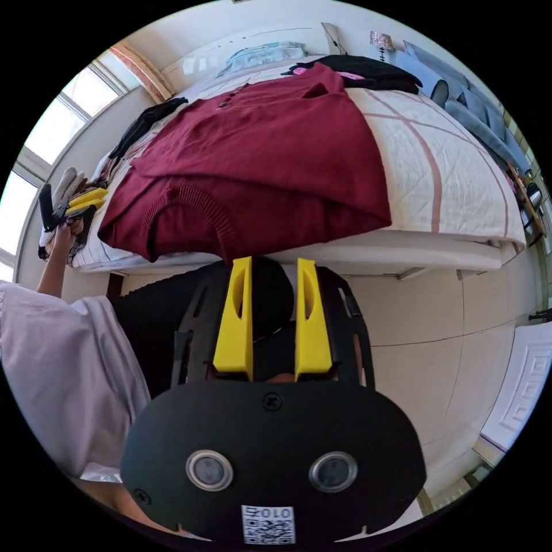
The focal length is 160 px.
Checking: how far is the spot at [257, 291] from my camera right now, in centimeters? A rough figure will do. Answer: Around 20cm.
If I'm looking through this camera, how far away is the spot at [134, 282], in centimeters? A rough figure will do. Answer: The camera is 92cm from the spot at [134, 282].
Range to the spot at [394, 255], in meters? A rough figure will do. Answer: Estimated at 0.18m.
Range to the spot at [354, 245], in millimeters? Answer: Somewhere near 181mm.
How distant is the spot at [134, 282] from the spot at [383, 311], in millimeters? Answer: About 1522mm.
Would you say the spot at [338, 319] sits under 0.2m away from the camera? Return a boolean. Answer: True
